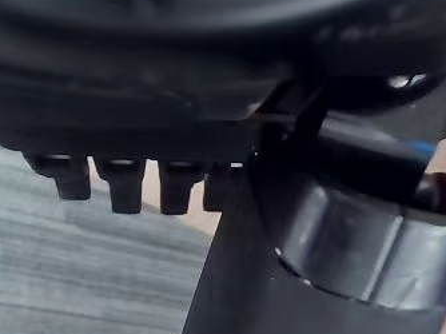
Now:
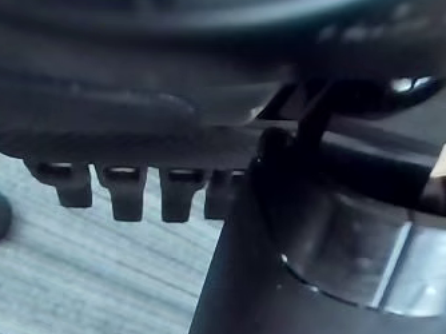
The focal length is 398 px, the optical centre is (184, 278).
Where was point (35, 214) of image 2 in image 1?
out of view
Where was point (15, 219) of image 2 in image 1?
out of view
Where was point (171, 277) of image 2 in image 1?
out of view
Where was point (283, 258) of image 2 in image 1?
on the gripper
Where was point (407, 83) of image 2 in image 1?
on the gripper
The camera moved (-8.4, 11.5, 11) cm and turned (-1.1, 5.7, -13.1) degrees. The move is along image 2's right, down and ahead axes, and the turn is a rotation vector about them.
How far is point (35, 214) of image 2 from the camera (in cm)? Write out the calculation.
Same point in image 1: out of view, so can't triangulate
Depth by eye: about 43.8 cm
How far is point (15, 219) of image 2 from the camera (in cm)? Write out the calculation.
Same point in image 1: out of view, so can't triangulate
Depth by eye: about 42.9 cm
